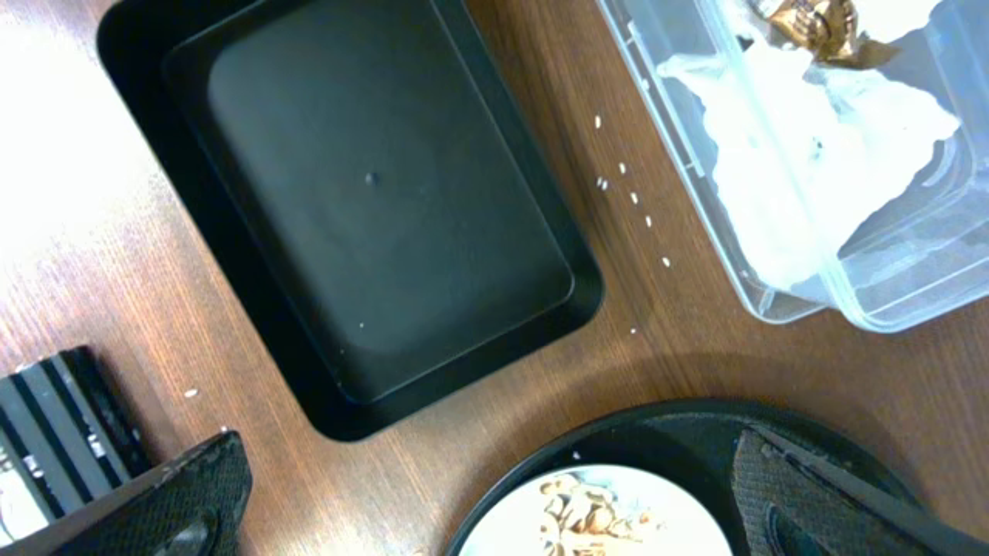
Would a sideways shift to the camera's left take the gripper away from or toward the gold wrapper at column 829, row 28?
A) away from
B) toward
Answer:
A) away from
Suppose the gold wrapper at column 829, row 28 stays put and the gripper edges right from the camera's view. Does the gap between them shrink?
A) yes
B) no
Answer:
A) yes
